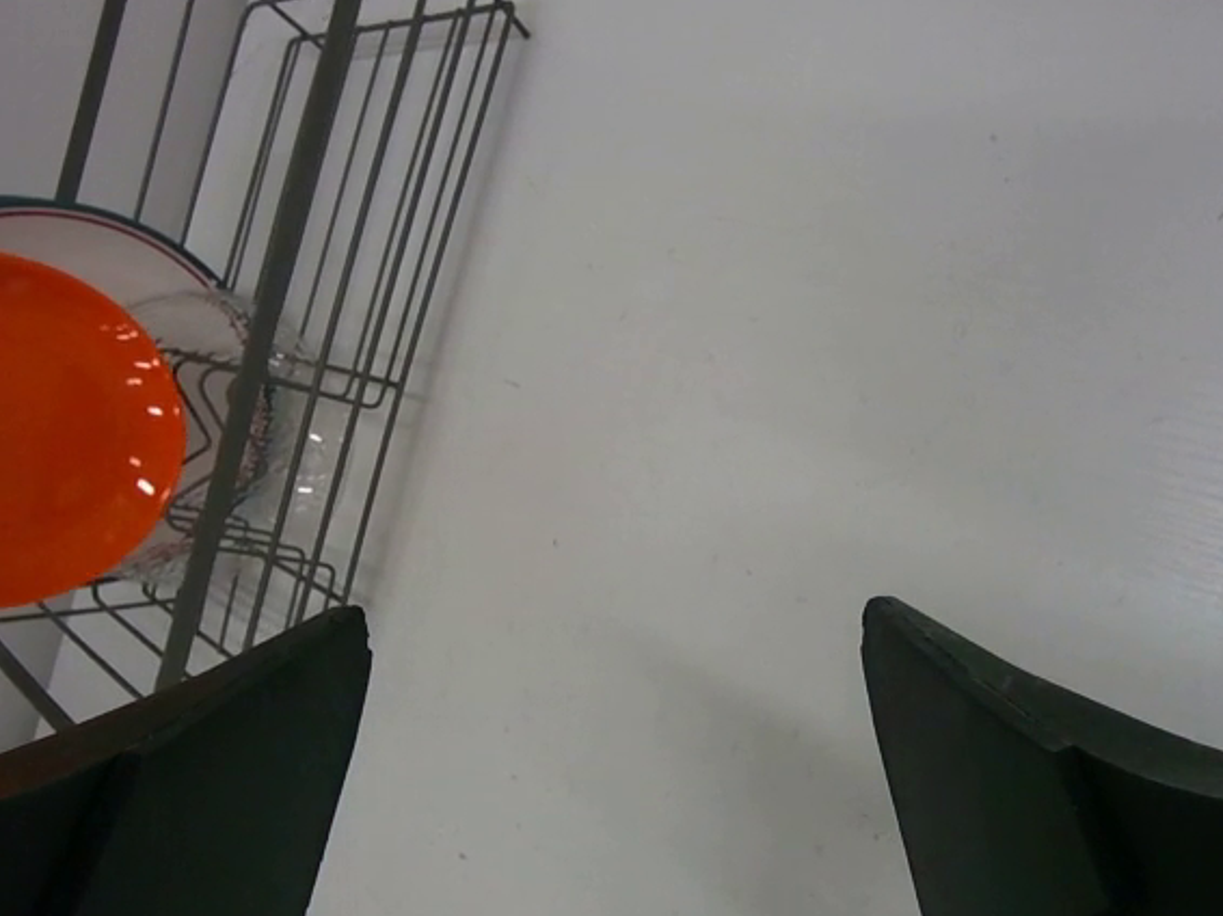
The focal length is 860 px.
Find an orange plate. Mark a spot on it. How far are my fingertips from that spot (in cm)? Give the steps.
Where the fingertips would meet: at (613, 620), depth ≈ 14.9 cm
Orange plate: at (65, 411), depth ≈ 36.8 cm
Ahead = object depth - fingertip depth = 36.8 - 14.9 = 21.9 cm
Right of the fingertips ≈ -24.6 cm
Down from the fingertips ≈ -6.2 cm
Straight-line distance = √(ahead² + right² + down²) = √(21.9² + (-24.6)² + (-6.2)²) = 33.5 cm
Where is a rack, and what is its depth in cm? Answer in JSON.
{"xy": [329, 210], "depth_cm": 50.2}
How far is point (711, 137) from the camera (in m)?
0.345
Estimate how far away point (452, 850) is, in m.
0.380
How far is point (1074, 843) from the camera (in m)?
0.075
